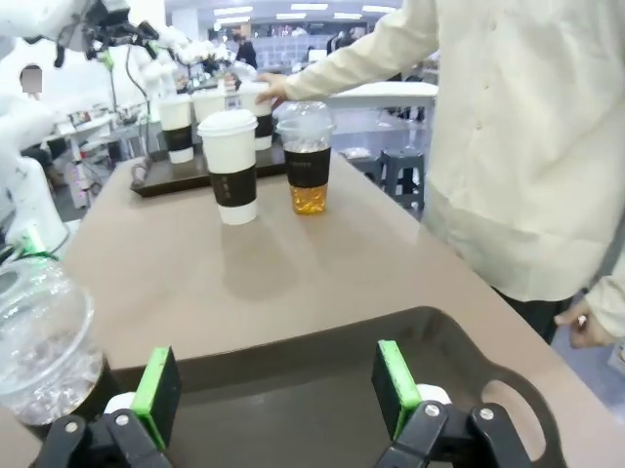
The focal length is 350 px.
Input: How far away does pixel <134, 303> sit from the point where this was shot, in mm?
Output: 398 mm.
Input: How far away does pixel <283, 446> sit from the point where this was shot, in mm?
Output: 242 mm.
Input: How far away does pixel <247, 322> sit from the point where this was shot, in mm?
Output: 371 mm.
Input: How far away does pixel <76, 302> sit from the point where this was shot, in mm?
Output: 149 mm.
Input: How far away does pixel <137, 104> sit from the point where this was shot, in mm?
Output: 2394 mm.
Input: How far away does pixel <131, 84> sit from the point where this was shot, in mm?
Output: 2255 mm.
